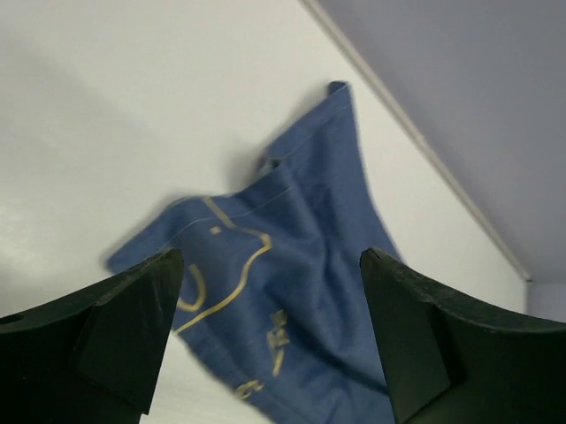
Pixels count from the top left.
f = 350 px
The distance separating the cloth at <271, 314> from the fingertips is 0.180 m.
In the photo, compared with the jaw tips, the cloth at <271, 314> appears lower.
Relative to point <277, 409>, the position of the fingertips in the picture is higher.
